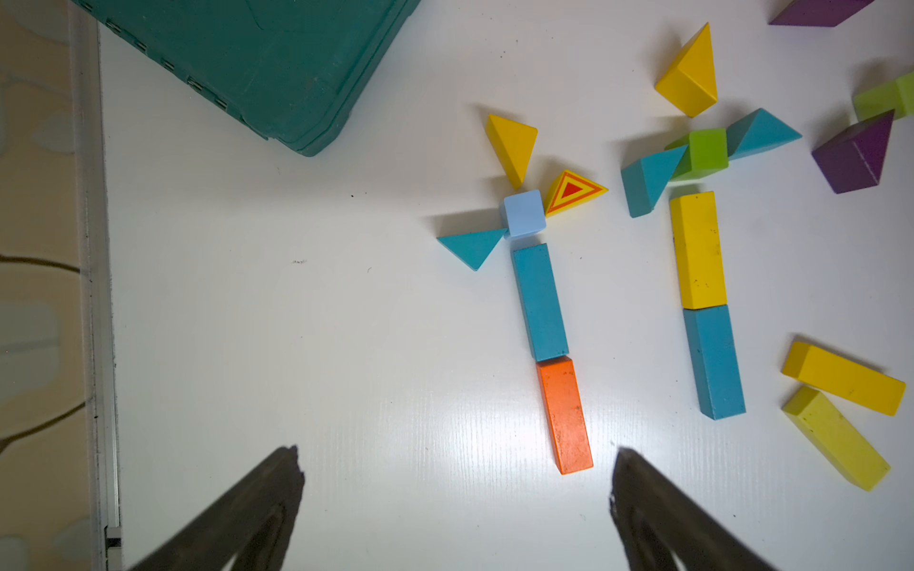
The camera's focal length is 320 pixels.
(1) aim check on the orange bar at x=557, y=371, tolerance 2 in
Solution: No
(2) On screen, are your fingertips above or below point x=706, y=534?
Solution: Above
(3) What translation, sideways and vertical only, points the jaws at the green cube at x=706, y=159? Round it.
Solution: 8 in to the right; 2 in up
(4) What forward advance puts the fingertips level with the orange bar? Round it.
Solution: 6 in
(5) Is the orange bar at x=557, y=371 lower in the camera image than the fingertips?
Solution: No
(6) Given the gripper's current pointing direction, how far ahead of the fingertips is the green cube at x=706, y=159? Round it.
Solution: 8 in
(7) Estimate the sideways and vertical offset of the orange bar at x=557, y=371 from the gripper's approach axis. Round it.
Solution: 3 in to the right; 4 in down
